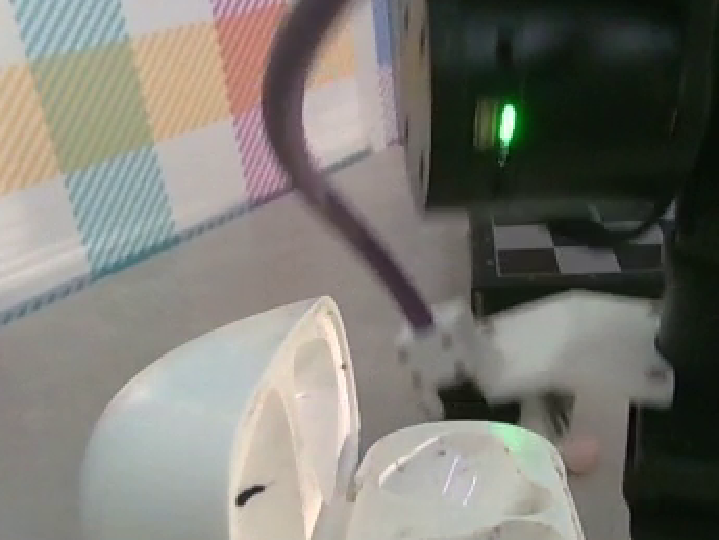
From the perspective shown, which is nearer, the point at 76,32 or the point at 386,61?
the point at 76,32

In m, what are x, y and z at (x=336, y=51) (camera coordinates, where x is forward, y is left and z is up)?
(0.873, 0.022, 0.228)

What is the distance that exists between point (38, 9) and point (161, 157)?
15.3cm

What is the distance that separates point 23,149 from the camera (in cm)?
64.7

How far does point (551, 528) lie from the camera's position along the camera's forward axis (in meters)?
0.065

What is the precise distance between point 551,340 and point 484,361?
2.3 centimetres

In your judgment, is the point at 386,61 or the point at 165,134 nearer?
the point at 165,134

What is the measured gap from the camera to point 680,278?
8.15 inches

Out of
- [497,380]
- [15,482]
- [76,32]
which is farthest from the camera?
[76,32]

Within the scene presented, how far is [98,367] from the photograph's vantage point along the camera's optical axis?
21.97 inches

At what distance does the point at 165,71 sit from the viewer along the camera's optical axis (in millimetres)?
724

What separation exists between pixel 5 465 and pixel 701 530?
15.38 inches

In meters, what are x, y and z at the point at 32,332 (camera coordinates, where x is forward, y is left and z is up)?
(0.611, 0.231, -0.045)

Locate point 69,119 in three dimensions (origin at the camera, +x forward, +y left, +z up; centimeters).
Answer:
(67.0, 22.2, 11.6)

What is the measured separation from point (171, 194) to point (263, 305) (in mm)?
194

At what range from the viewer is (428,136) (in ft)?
0.538

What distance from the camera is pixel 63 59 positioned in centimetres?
65.6

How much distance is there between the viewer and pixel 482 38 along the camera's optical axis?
0.158 m

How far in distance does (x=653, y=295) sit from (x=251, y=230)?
0.371 m

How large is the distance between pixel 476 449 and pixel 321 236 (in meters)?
0.639

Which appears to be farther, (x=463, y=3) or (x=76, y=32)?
(x=76, y=32)

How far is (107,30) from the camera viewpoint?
26.67 inches

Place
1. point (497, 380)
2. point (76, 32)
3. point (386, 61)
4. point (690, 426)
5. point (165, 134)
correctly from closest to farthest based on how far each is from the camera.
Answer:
point (690, 426)
point (497, 380)
point (76, 32)
point (165, 134)
point (386, 61)
